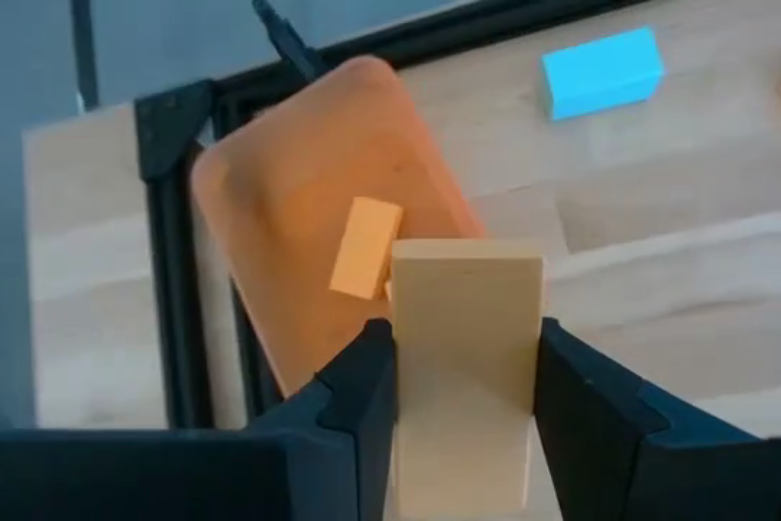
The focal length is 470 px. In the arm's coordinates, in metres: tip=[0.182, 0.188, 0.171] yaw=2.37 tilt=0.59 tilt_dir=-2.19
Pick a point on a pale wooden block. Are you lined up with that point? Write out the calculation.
Pale wooden block: at (466, 368)
Where the gripper would land: (462, 347)
Error right in the image ≈ 0.001 m
Error up in the image ≈ -0.005 m
Image right, in the arm's axes = (cos(yaw), sin(yaw)) = (cos(2.37), sin(2.37)) = (-0.717, 0.697)
Image up, in the arm's axes = (-sin(yaw), cos(yaw)) = (-0.697, -0.717)
Move = error right · image right + error up · image up = 0.001 · (-0.717, 0.697) + (-0.005) · (-0.697, -0.717) = (0.003, 0.004) m
Target = tip + move = (0.182, 0.188) + (0.003, 0.004) = (0.185, 0.192) m
Length of the move = √(0.003² + 0.004²) = 0.005 m
Lined up (within 0.02 m)? 0.005 < 0.02, so yes
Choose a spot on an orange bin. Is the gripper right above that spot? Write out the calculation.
Orange bin: at (316, 190)
Where the gripper would land: (462, 347)
Error right in the image ≈ -0.099 m
Error up in the image ≈ 0.116 m
Image right, in the arm's axes = (cos(yaw), sin(yaw)) = (cos(2.37), sin(2.37)) = (-0.717, 0.697)
Image up, in the arm's axes = (-sin(yaw), cos(yaw)) = (-0.697, -0.717)
Move = error right · image right + error up · image up = -0.099 · (-0.717, 0.697) + 0.116 · (-0.697, -0.717) = (-0.010, -0.152) m
Target = tip + move = (0.182, 0.188) + (-0.010, -0.152) = (0.172, 0.036) m
Length of the move = √((-0.010)² + (-0.152)²) = 0.152 m
Lined up (within 0.02 m)? 0.152 ≥ 0.02, so no
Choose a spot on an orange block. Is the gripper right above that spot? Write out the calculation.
Orange block: at (365, 246)
Where the gripper would land: (462, 347)
Error right in the image ≈ -0.060 m
Error up in the image ≈ 0.072 m
Image right, in the arm's axes = (cos(yaw), sin(yaw)) = (cos(2.37), sin(2.37)) = (-0.717, 0.697)
Image up, in the arm's axes = (-sin(yaw), cos(yaw)) = (-0.697, -0.717)
Move = error right · image right + error up · image up = -0.060 · (-0.717, 0.697) + 0.072 · (-0.697, -0.717) = (-0.007, -0.093) m
Target = tip + move = (0.182, 0.188) + (-0.007, -0.093) = (0.175, 0.095) m
Length of the move = √((-0.007)² + (-0.093)²) = 0.093 m
Lined up (within 0.02 m)? 0.093 ≥ 0.02, so no
